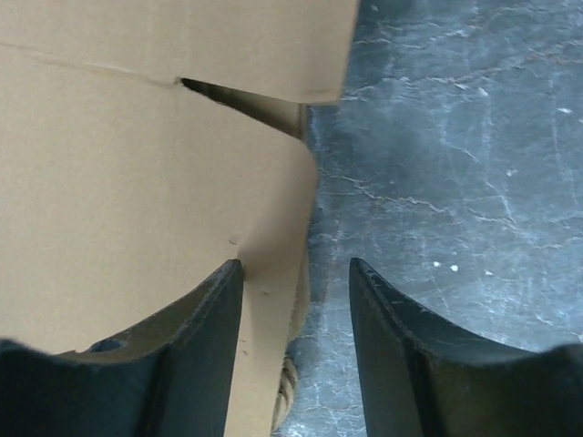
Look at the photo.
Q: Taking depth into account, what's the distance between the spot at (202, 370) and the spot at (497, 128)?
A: My estimate is 13.8 cm.
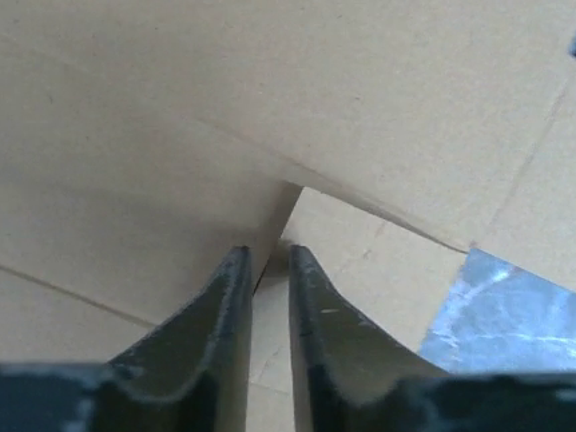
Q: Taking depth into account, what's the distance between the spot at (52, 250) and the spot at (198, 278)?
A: My estimate is 4.0 cm.
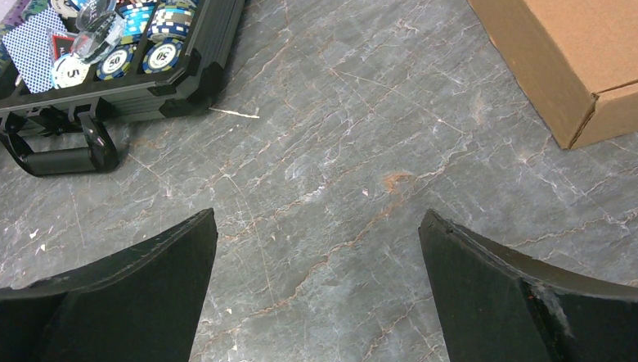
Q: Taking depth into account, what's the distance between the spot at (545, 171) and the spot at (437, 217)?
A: My estimate is 12.1 cm.
